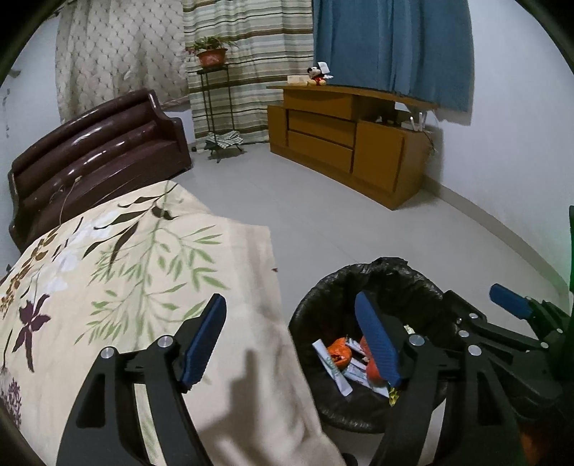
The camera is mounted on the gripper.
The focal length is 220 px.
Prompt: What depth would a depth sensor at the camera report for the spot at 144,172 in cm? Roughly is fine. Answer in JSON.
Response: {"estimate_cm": 149}

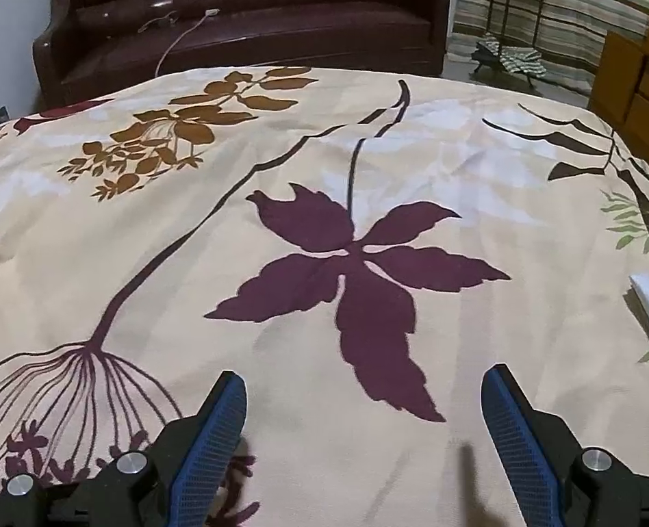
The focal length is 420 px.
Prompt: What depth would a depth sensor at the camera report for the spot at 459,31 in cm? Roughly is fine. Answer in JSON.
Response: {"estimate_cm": 215}

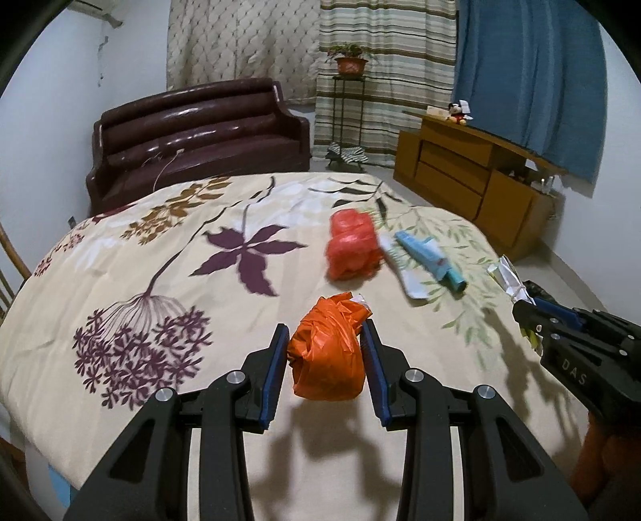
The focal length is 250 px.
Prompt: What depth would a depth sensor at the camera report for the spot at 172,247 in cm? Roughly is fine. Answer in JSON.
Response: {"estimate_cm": 27}

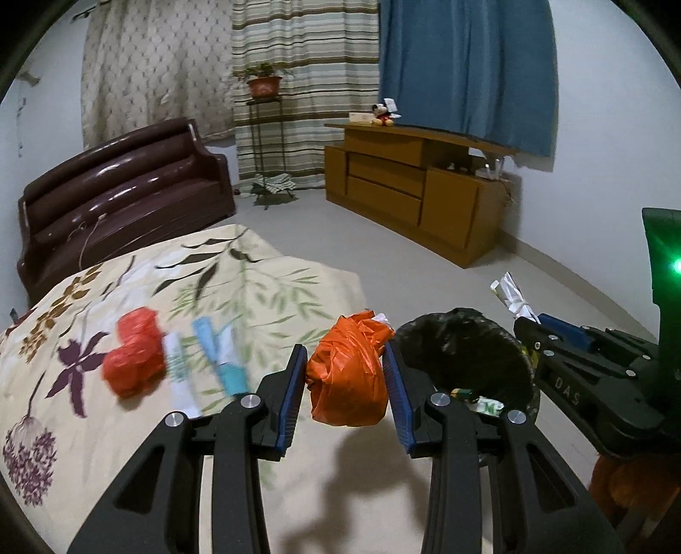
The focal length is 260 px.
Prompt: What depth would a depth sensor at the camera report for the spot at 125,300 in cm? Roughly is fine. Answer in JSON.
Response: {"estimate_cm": 26}

